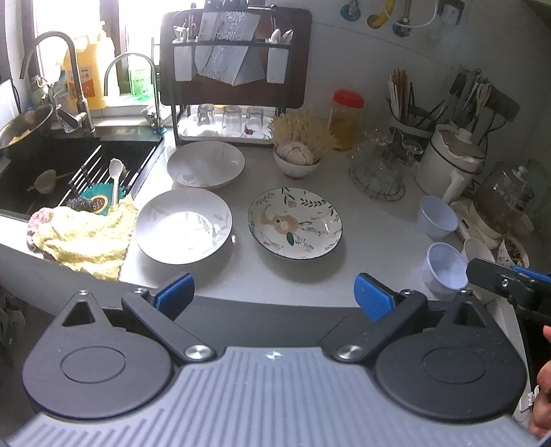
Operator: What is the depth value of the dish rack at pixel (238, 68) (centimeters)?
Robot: 54 centimeters.
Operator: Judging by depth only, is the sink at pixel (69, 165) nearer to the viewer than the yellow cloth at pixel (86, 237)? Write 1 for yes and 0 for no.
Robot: 0
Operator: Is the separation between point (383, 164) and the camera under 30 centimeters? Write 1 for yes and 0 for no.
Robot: 0
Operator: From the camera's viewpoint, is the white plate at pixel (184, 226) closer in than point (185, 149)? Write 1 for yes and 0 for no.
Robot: 1
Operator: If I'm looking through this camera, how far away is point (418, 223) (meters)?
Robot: 0.59 meters.
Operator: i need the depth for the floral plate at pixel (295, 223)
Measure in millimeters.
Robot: 523 millimeters.
